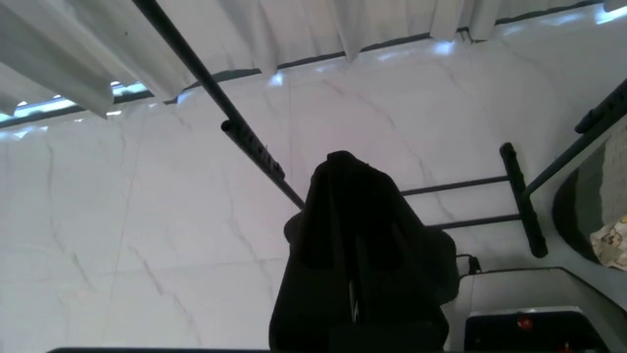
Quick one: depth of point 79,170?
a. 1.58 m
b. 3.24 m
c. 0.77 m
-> a
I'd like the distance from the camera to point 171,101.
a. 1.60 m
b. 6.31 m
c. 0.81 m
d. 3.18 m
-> a
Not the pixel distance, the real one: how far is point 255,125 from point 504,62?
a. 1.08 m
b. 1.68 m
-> a
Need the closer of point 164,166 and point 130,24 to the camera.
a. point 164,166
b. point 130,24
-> b
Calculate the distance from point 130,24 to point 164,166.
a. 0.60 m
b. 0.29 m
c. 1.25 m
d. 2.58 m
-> a
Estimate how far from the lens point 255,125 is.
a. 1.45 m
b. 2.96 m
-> a
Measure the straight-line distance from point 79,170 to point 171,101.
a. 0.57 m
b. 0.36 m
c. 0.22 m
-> a
